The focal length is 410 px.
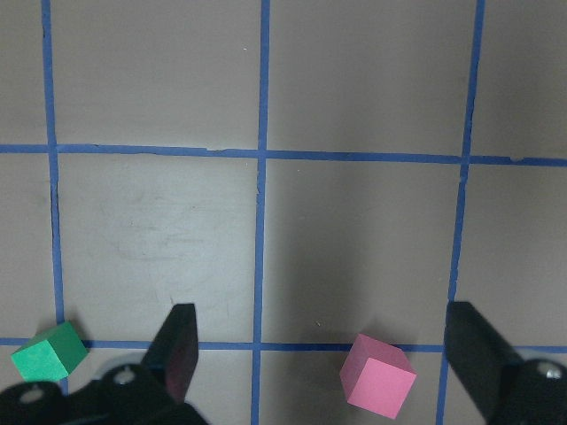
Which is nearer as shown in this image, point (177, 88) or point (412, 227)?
point (177, 88)

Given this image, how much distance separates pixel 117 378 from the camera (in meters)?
0.096

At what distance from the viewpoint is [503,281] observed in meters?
0.510

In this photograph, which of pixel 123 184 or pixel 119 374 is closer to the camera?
pixel 119 374

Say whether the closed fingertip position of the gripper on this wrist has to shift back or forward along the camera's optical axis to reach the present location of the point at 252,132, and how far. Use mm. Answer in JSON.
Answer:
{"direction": "forward", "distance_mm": 313}

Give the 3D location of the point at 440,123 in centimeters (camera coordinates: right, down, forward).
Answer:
(17.3, -10.1, 47.8)

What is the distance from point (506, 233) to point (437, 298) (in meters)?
0.115

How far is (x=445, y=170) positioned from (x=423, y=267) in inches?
4.72

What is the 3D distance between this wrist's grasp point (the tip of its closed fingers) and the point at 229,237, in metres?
0.341

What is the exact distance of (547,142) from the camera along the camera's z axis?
1.594 ft

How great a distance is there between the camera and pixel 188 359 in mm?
132

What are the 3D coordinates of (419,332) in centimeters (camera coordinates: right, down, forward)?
(16.0, 15.2, 51.6)

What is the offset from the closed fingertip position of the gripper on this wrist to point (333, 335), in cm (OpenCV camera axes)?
(4.2, 11.5, 35.3)

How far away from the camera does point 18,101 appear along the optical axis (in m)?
0.458

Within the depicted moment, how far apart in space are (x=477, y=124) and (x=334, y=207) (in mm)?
192

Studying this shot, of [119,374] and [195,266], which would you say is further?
[195,266]

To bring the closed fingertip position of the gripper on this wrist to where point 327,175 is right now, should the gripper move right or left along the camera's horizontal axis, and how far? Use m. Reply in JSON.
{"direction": "right", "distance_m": 0.031}

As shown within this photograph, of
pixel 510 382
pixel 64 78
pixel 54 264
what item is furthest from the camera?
pixel 54 264

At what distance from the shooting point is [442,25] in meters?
0.462

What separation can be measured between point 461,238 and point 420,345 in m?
0.144

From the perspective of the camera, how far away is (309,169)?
481 mm

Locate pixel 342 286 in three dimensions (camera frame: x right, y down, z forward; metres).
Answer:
(0.063, 0.092, 0.504)

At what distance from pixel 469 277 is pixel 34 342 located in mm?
514

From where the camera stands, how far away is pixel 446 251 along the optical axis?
0.501 metres

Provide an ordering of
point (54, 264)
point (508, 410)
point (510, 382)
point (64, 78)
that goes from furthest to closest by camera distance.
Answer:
point (54, 264) > point (64, 78) > point (510, 382) > point (508, 410)

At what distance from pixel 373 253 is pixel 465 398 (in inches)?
9.10

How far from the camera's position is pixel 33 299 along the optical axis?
49.3 centimetres
